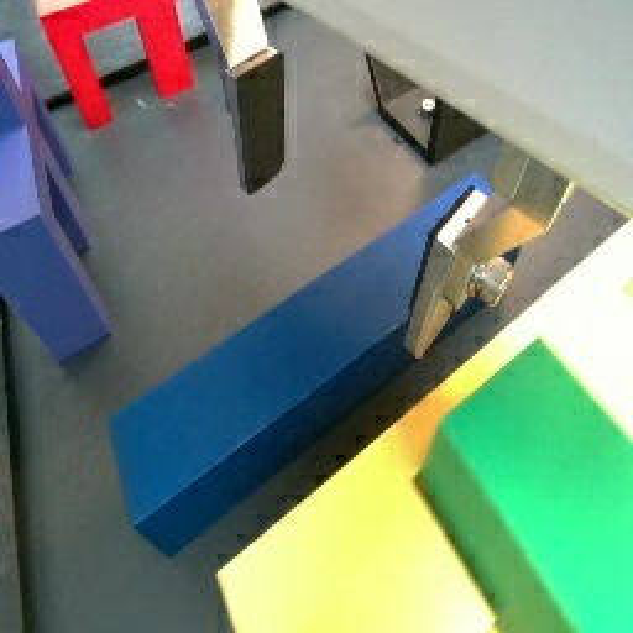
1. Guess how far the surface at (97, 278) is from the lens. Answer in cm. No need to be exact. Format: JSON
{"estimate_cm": 24}
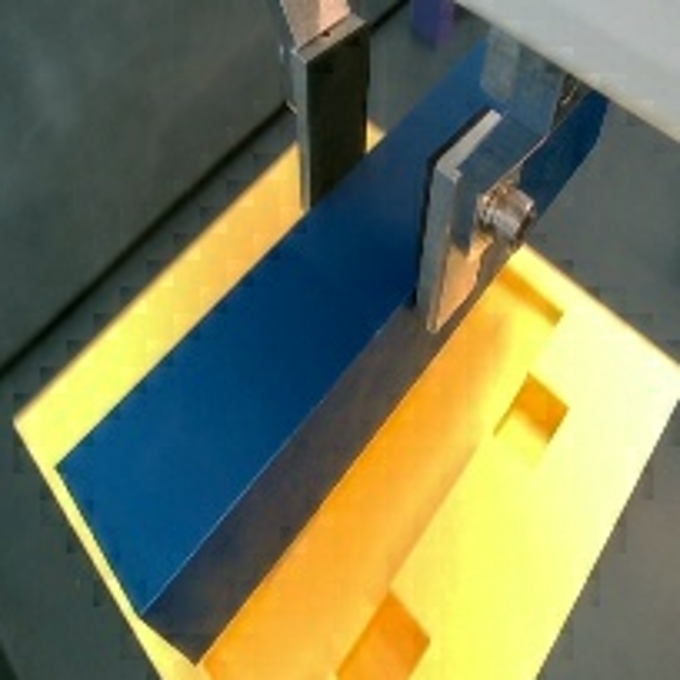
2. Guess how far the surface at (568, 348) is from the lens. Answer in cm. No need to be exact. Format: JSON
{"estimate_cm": 25}
